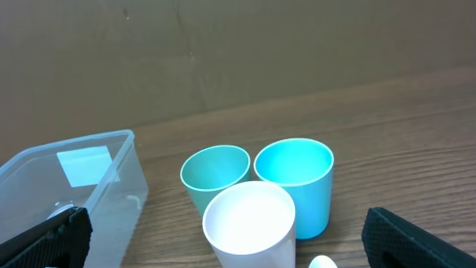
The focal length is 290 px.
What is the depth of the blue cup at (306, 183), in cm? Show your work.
Actual span ≈ 9.1 cm
Edge pixels: (280, 141), (328, 217)
Span in the image = √((328 - 280)² + (217 - 141)²) = 90 px
Depth = focal length × actual span / span in the image = 290 × 9.1 / 90 = 29.3 cm
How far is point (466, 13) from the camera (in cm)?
51.4
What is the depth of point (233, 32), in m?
0.555
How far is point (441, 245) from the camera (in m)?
0.066
